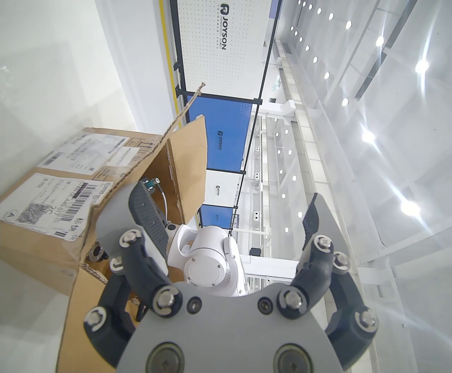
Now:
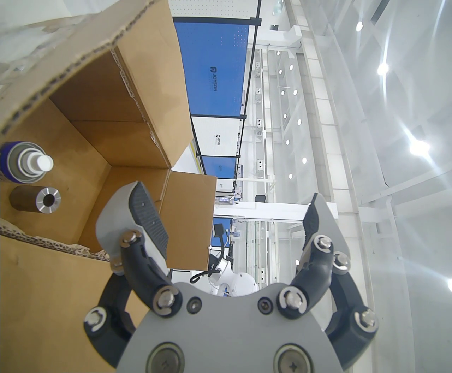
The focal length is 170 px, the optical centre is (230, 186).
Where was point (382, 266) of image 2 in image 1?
[386, 333]
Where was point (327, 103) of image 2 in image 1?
[319, 164]
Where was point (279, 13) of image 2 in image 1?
[277, 89]
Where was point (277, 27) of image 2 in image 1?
[274, 99]
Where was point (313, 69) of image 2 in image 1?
[305, 135]
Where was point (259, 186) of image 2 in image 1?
[254, 238]
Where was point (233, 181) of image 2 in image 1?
[228, 231]
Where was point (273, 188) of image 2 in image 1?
[269, 241]
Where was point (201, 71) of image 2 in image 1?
[209, 133]
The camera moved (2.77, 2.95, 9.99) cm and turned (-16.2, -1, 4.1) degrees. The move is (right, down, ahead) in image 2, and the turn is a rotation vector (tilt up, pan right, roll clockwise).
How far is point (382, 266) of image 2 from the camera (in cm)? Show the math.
Match in image 1: (386, 333)
Lens distortion: too large to triangulate
Estimated depth ≈ 385.7 cm
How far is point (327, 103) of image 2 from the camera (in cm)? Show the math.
Match in image 1: (319, 164)
Lens distortion: small
Corrected for the turn = (319, 164) rotated by (16.2, 1, -4.1) degrees = (327, 104)
Shift in y = 104 − 103 = 1 px, too small to triangulate
Estimated depth ≈ 508.4 cm
